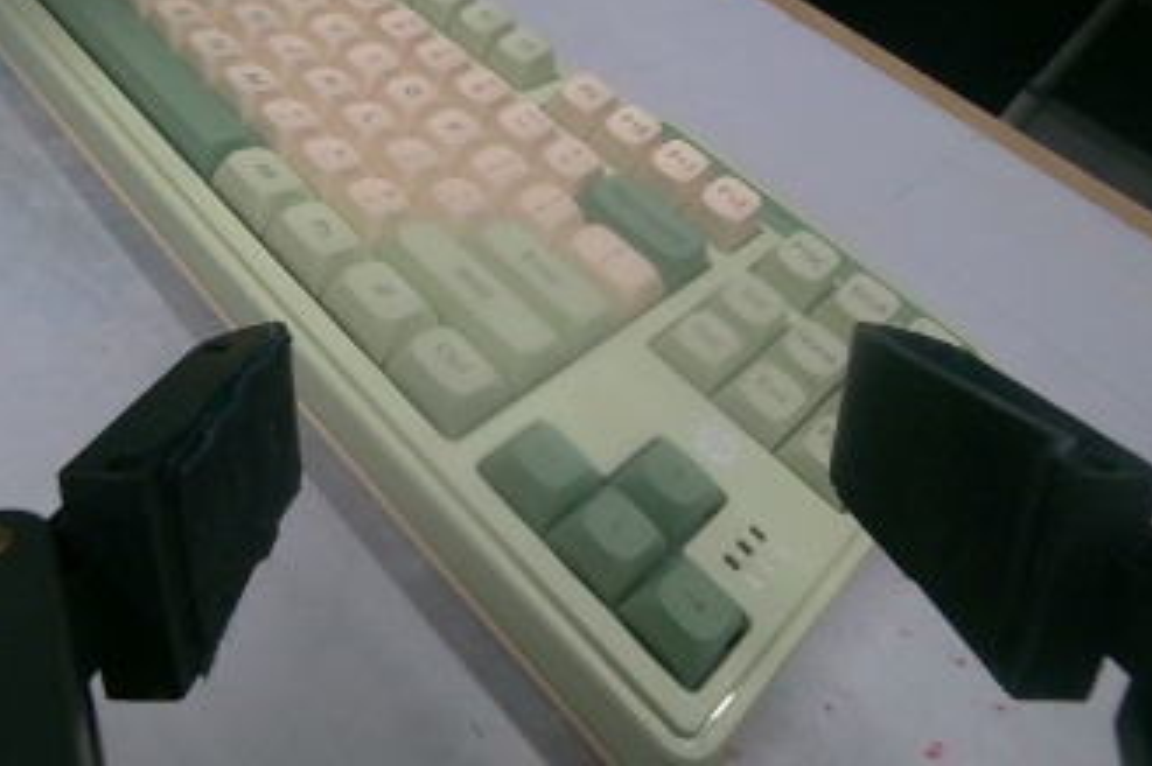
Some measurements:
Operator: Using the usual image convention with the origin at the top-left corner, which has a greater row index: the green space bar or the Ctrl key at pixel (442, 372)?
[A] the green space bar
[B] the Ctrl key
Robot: [B] the Ctrl key
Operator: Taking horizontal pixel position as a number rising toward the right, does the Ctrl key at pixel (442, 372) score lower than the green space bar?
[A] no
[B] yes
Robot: [A] no
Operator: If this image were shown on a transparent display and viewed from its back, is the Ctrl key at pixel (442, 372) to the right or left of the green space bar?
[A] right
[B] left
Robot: [B] left
